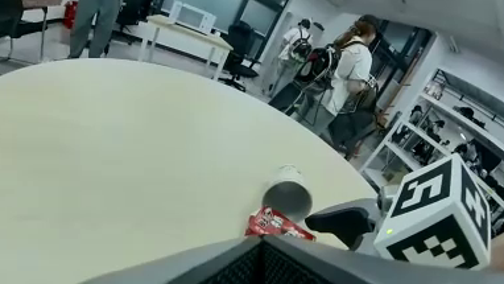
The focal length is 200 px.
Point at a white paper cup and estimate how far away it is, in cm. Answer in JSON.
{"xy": [289, 197], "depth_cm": 27.8}
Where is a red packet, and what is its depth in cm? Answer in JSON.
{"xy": [268, 222], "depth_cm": 25.4}
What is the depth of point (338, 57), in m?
1.433
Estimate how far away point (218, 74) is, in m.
2.312
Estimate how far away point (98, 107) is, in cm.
31.1
